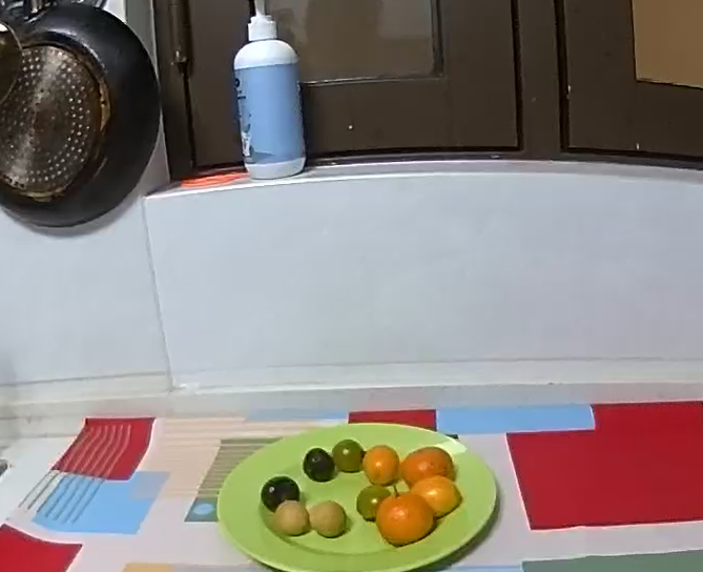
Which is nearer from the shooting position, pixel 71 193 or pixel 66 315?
pixel 71 193

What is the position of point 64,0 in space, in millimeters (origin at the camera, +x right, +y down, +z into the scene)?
(-278, -300, 559)

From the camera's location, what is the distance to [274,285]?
2.040ft

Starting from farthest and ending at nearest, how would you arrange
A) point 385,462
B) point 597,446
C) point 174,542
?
point 597,446 → point 385,462 → point 174,542

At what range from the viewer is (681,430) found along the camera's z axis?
21.93 inches

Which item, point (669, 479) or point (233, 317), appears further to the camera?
point (233, 317)

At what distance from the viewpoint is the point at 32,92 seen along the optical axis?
54.2cm

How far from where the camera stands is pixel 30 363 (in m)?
0.666

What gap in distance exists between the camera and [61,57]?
0.531 metres

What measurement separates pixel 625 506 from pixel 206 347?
1.392 ft

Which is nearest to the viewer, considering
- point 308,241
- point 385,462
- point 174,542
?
point 174,542

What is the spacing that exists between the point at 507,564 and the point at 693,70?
1.763 ft

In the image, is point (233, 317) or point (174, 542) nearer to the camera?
point (174, 542)

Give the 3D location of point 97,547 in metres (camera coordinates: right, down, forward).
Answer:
(-0.205, 0.198, 0.454)

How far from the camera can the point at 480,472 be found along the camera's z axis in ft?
1.627

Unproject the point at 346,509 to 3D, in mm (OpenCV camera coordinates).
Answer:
(-4, 173, 482)

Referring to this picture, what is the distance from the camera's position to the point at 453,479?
497 millimetres

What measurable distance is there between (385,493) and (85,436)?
1.122 feet

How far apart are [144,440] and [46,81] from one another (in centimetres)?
36.9

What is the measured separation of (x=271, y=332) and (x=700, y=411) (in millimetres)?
439

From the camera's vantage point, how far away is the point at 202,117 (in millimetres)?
652

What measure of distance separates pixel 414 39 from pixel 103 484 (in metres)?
0.531

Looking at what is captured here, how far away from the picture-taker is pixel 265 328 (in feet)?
2.083
